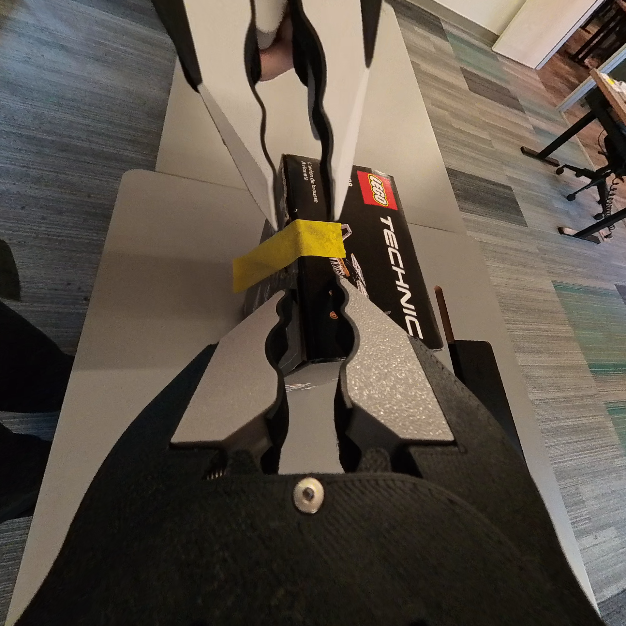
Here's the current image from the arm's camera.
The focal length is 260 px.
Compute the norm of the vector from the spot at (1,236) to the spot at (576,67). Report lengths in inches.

Looks like 322.1 in.

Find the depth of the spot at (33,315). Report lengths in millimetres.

The spot at (33,315) sits about 933 mm away.

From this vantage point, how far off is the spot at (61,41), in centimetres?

Around 138.8 cm.

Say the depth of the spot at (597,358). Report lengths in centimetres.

Roughly 192.1 cm.

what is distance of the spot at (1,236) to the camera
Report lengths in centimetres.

98.9 cm from the camera.

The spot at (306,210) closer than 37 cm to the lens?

yes

